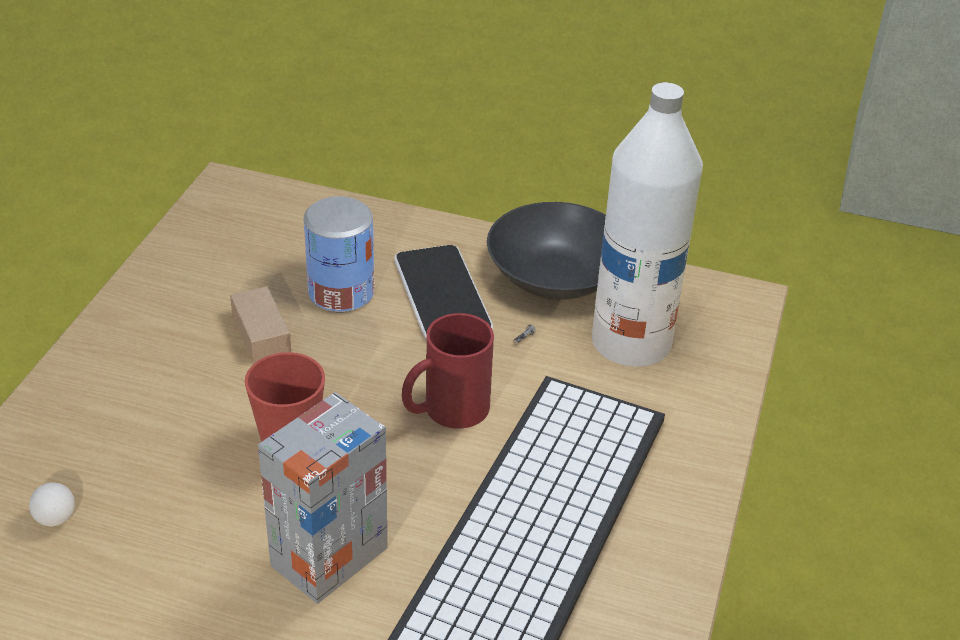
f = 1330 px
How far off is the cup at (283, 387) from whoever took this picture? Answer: 1.30m
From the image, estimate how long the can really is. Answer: 0.13m
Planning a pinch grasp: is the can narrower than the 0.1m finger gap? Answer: yep
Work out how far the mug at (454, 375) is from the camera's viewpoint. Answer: 1.29m
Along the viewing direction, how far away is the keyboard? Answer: 1.23m
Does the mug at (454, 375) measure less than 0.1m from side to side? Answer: yep
